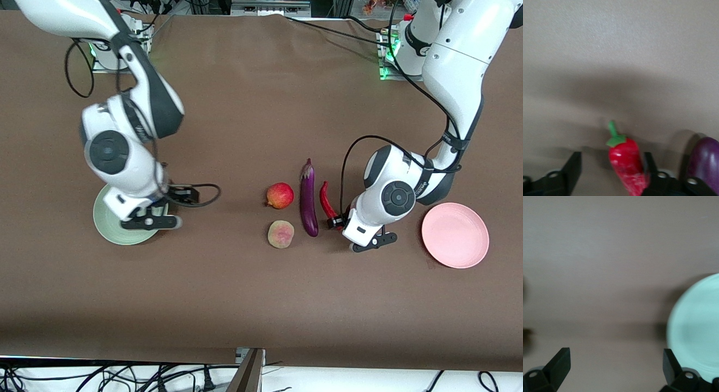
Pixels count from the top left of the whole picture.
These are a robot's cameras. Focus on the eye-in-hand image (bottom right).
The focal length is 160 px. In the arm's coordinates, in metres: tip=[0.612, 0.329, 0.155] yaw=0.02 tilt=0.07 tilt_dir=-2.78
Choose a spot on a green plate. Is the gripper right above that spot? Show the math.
Green plate: at (717, 326)
Going straight down, the gripper lands at: (627, 313)
Gap right in the image: about 0.176 m
Gap up in the image: about -0.026 m
Image right, in the arm's axes = (cos(yaw), sin(yaw)) = (cos(0.02), sin(0.02)) = (1.000, 0.020)
Image up, in the arm's axes = (-sin(yaw), cos(yaw)) = (-0.020, 1.000)
Move = gap right * image right + gap up * image up = 0.176 * (1.000, 0.020) + (-0.026) * (-0.020, 1.000) = (0.177, -0.022) m
Goal = tip + move = (0.612, 0.329) + (0.177, -0.022) = (0.789, 0.307) m
Length of the move = sqrt(0.177^2 + (-0.022)^2) = 0.178 m
Lined up (within 0.02 m)? 0.178 >= 0.02, so no
